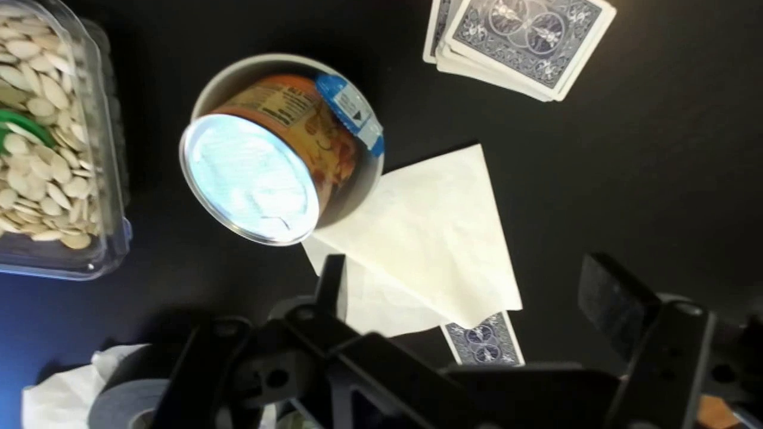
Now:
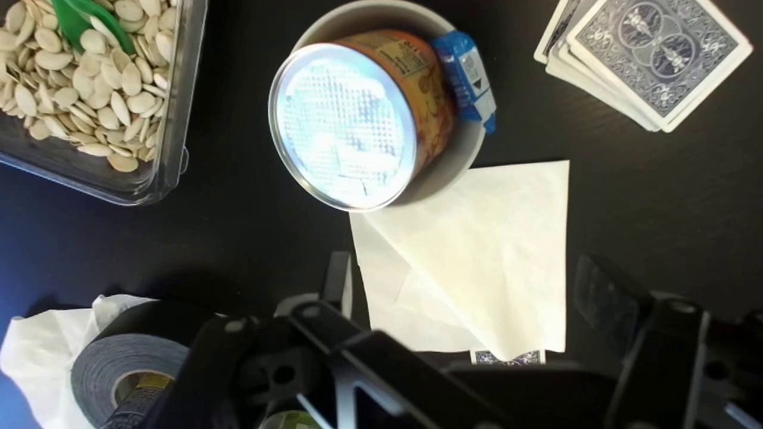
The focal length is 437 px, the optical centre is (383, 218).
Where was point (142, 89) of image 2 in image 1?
[72, 175]
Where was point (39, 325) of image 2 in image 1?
[50, 389]
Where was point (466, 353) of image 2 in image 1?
[437, 328]
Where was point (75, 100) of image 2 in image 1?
[15, 198]
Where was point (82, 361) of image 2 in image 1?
[95, 413]
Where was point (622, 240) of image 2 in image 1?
[546, 201]
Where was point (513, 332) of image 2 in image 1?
[472, 302]
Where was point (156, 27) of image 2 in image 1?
[68, 117]
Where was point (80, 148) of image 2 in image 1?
[34, 237]
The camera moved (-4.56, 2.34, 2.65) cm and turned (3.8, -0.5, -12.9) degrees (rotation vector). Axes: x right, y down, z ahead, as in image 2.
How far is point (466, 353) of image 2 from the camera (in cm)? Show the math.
In image 1: (437, 328)
Lens distortion: small
Corrected for the turn = (437, 328) rotated by (-3.8, 0.5, 12.9) degrees = (412, 369)
Parallax in x = 412 − 466 = -54 px
Pixels from centre = 412 − 383 = 29 px
Depth = (focal length × move right − pixels from centre × move ahead) / parallax = (437 × (-4.56) − 29 × 2.65) / (-54) = (-1992.72 − 76.85) / (-54) = -2069.57 / (-54) = 38.3 cm
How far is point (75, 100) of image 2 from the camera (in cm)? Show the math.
In image 1: (15, 198)
Lens distortion: small
Corrected for the turn = (15, 198) rotated by (-3.8, 0.5, 12.9) degrees = (34, 147)
Parallax in y = 147 − 100 = 47 px
Pixels from centre = 147 − 218 = -71 px
Depth = (focal length × move down − pixels from centre × move ahead) / parallax = (437 × 2.34 − (-71) × 2.65) / 47 = (1022.58 − (-188.15)) / 47 = 1210.73 / 47 = 25.8 cm
